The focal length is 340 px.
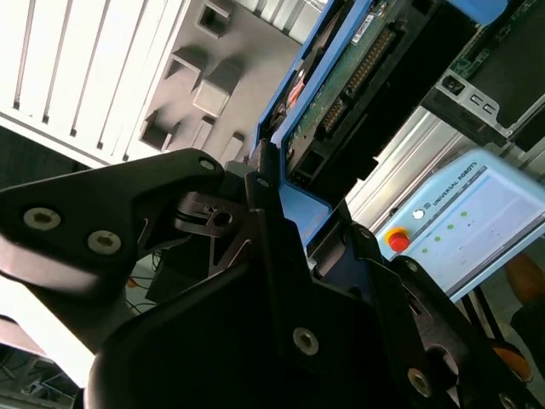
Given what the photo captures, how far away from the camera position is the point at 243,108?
452 millimetres

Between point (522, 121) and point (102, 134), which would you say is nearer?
point (522, 121)

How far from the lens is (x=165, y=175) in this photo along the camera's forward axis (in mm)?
98

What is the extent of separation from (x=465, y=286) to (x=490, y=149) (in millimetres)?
245

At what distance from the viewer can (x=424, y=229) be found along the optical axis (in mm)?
514

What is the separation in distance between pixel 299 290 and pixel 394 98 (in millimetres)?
76

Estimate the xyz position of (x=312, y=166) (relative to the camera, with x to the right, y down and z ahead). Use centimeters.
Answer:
(1.6, -1.4, 13.2)

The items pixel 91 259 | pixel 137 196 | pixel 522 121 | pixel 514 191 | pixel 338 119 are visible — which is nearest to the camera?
pixel 91 259

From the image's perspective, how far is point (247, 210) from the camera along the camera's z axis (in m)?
0.107

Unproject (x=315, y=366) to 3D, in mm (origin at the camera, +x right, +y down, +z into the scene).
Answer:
(9, 32, 66)

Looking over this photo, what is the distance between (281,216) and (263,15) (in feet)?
1.233

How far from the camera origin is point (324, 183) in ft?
0.438

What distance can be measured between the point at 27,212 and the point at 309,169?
93 mm

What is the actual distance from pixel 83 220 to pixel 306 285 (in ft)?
0.174

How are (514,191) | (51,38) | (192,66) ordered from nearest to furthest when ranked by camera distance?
(192,66) < (51,38) < (514,191)

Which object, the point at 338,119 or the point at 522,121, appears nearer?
the point at 338,119

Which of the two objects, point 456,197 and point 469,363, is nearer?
point 469,363

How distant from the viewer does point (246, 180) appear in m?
0.118

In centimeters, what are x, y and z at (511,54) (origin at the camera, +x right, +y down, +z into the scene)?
(26.7, -16.5, 37.2)

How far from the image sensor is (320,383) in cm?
6.7

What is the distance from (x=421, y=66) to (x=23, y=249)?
119mm

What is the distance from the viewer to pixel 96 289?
6.7 centimetres

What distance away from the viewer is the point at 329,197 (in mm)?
136
